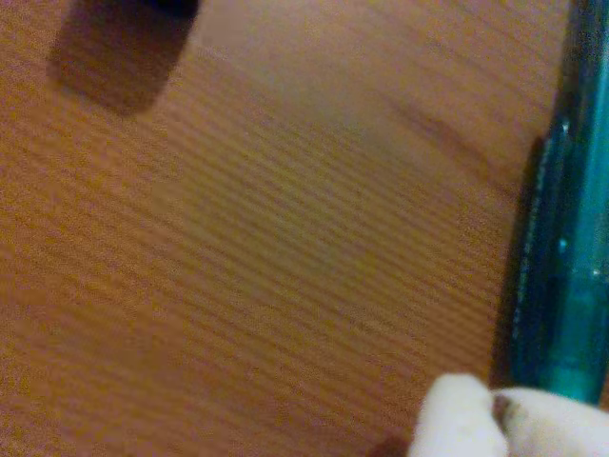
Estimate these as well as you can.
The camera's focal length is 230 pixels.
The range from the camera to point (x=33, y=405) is 0.06m.
